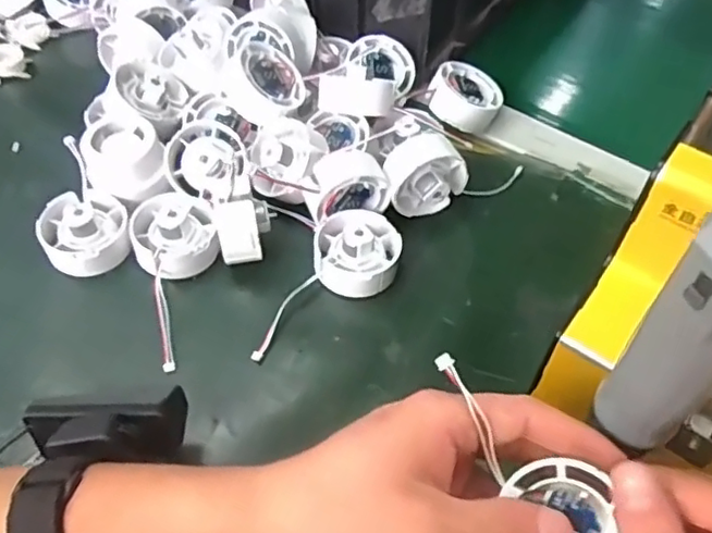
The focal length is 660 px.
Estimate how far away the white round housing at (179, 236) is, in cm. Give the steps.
Edge pixels: (129, 236), (218, 236)
Physical size: about 5.8 cm
Size in pixels = 218 - 129 = 89 px
Depth = focal length * physical size / size in pixels = 660 * 5.8 / 89 = 43.0 cm
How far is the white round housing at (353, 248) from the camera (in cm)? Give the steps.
Edge pixels: (359, 209), (359, 299)
Physical size: about 5.7 cm
Size in pixels = 299 - 209 = 90 px
Depth = focal length * physical size / size in pixels = 660 * 5.7 / 90 = 41.8 cm
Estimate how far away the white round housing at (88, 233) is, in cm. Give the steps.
Edge pixels: (34, 232), (128, 232)
Physical size: about 6.1 cm
Size in pixels = 128 - 34 = 94 px
Depth = focal length * physical size / size in pixels = 660 * 6.1 / 94 = 42.8 cm
